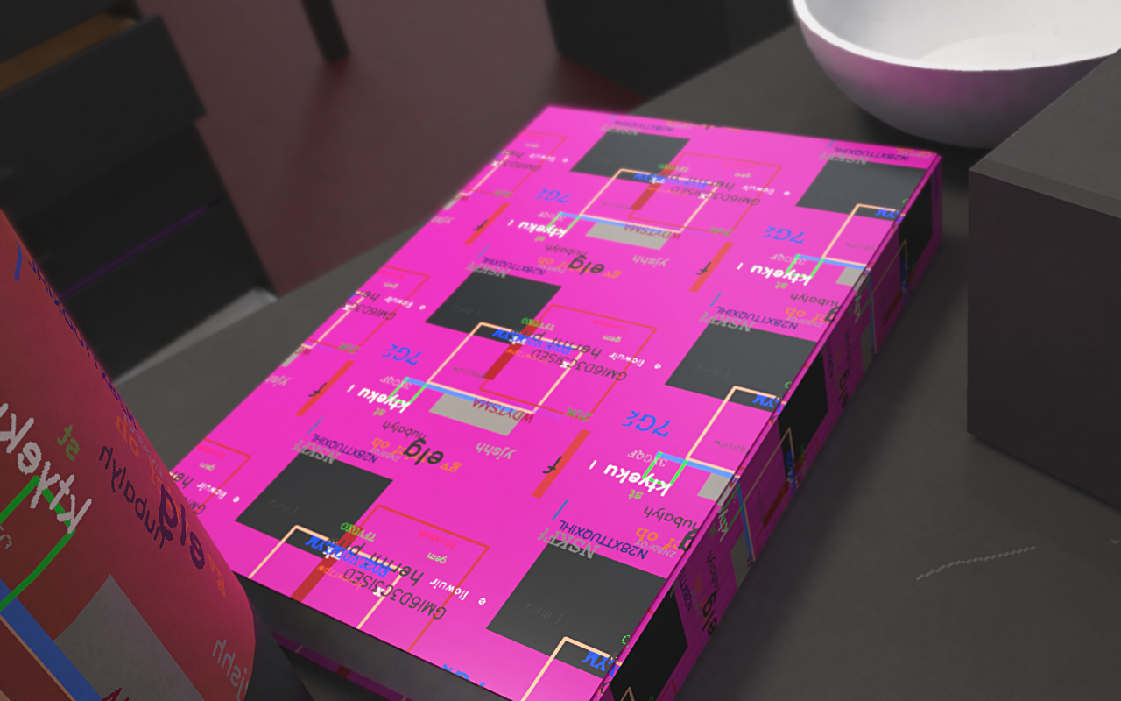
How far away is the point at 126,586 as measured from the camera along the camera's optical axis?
168 mm

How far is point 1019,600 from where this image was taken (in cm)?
22.4

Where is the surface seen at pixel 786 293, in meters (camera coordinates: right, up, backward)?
(0.052, 0.013, -0.266)

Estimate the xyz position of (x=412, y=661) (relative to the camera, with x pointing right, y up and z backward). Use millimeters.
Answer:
(-28, -59, -221)

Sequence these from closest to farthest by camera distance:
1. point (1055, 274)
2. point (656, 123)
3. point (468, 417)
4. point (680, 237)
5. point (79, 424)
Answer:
1. point (79, 424)
2. point (1055, 274)
3. point (468, 417)
4. point (680, 237)
5. point (656, 123)

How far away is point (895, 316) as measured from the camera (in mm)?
291

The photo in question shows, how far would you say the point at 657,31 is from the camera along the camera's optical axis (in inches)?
76.91

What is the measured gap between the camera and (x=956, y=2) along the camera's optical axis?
0.381 metres

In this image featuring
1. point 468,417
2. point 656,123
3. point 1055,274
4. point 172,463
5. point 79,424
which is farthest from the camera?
point 656,123

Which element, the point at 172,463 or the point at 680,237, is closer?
the point at 680,237

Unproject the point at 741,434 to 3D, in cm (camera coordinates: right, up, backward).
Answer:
(3.7, -1.7, -23.5)

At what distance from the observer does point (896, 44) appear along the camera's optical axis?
1.233ft

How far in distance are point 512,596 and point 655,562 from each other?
0.028 metres

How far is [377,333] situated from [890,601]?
13.8 centimetres

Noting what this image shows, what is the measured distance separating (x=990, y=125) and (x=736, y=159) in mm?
67

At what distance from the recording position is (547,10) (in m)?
2.270

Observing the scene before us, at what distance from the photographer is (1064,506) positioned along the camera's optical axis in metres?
0.238

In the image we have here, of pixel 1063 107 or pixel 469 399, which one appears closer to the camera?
pixel 1063 107

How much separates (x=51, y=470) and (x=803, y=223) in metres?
0.189

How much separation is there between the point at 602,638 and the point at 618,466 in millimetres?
42

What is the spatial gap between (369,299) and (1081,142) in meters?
0.173

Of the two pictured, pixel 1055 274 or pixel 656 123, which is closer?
pixel 1055 274

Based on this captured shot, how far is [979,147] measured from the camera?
328 mm
